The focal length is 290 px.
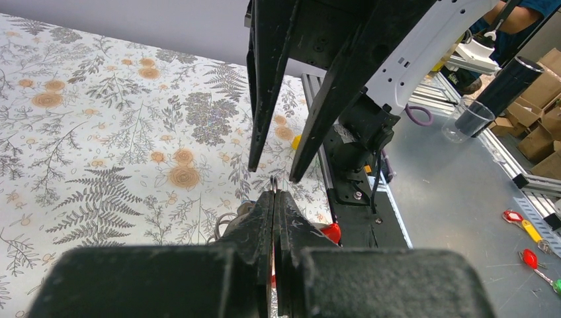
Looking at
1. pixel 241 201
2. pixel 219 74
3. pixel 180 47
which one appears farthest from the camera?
pixel 180 47

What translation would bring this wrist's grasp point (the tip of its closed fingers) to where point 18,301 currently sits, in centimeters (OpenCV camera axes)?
(-25.6, 11.7, 12.8)

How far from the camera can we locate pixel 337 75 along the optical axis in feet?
0.429

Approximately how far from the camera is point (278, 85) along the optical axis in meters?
0.133

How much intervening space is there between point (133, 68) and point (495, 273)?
2.511 ft

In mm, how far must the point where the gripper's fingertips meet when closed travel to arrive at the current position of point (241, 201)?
290

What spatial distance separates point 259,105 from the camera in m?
0.137

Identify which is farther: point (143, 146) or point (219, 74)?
point (219, 74)

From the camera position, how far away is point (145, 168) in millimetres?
422

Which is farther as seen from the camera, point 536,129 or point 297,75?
point 536,129

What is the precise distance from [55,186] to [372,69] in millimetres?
416

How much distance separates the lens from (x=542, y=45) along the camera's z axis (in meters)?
3.138

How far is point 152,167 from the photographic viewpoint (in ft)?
1.398

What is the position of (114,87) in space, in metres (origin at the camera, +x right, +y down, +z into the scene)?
(-0.309, -0.137, 0.521)

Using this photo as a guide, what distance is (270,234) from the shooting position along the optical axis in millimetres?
89

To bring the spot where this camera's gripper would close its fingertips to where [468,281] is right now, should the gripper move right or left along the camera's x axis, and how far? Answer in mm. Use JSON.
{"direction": "right", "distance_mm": 23}

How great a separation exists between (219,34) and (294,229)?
686mm

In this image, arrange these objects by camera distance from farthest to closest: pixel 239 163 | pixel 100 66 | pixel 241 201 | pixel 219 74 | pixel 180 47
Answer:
pixel 180 47 > pixel 219 74 > pixel 100 66 > pixel 239 163 > pixel 241 201

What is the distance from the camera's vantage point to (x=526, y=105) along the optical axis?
119.11 inches

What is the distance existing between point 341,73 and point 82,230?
1.178 ft

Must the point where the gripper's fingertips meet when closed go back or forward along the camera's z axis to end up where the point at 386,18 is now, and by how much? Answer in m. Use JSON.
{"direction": "back", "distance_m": 0.036}

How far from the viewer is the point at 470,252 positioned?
48.8cm

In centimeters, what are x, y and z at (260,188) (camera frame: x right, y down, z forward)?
(-3.4, 4.2, 45.9)

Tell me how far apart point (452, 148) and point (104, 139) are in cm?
75.4

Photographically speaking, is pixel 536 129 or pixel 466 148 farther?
pixel 536 129

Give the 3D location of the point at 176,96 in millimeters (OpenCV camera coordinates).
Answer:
(-205, -128, 553)

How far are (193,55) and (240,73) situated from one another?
0.387 ft
